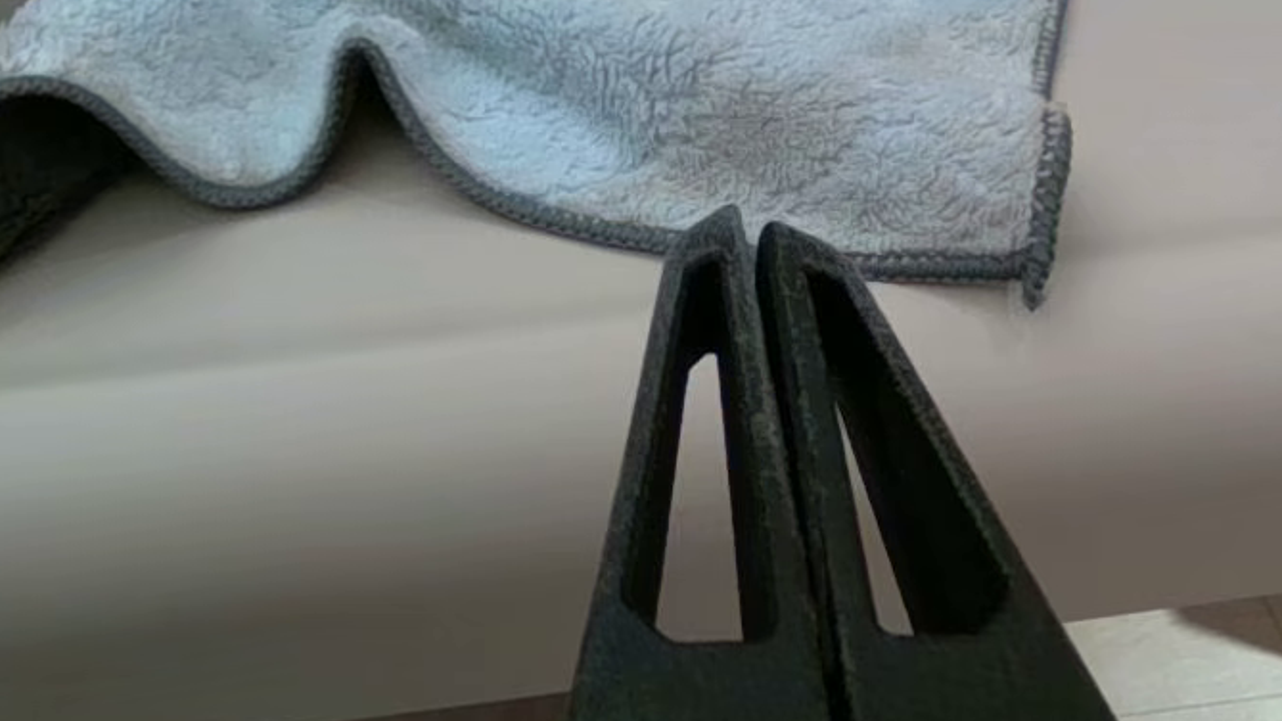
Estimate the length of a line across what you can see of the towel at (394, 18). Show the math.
Actual size ≈ 21.4 cm
Edges: (19, 12), (1059, 31)
Apparent size = sqrt((1059 - 19)^2 + (31 - 12)^2) = 1040 px
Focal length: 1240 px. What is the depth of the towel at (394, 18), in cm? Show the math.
Distance = focal length * actual size / apparent size = 1240 * 21.4 / 1040 = 25.5 cm
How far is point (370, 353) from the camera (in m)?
0.216
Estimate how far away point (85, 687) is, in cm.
21.8
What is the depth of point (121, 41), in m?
0.237
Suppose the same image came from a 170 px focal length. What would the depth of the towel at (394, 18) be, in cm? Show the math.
Distance = focal length * actual size / apparent size = 170 * 21.4 / 1040 = 3.5 cm
